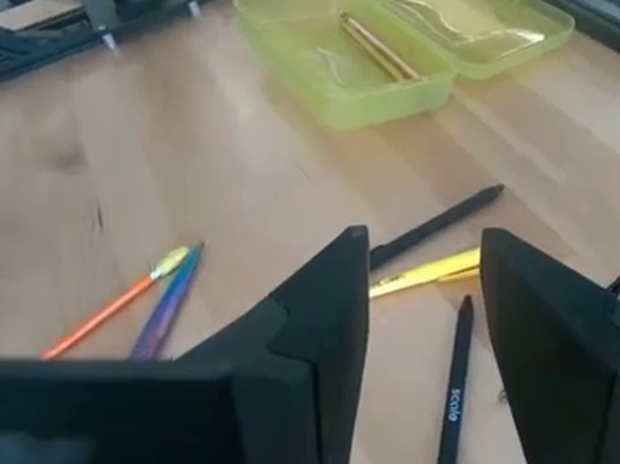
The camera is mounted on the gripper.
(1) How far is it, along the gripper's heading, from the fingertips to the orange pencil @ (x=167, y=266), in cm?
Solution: Something like 25.7 centimeters.
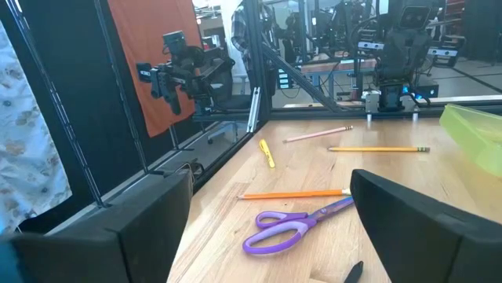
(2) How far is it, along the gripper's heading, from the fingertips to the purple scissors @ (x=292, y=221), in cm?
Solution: Something like 19.0 centimeters.
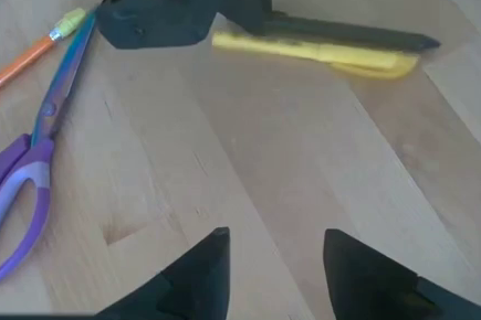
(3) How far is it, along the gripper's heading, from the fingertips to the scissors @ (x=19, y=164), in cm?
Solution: Something like 13.0 centimeters.
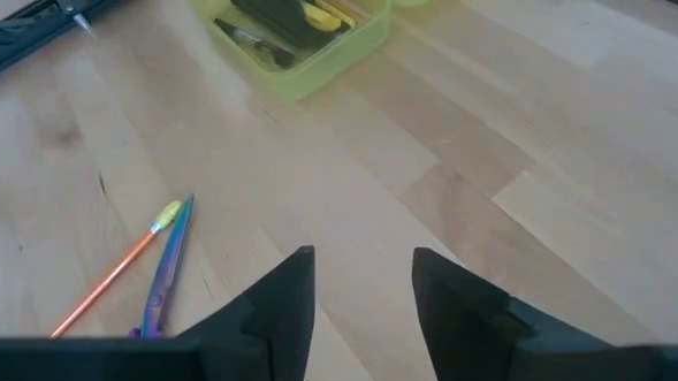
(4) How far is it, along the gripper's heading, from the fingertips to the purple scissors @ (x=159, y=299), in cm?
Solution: Something like 13.5 centimeters.
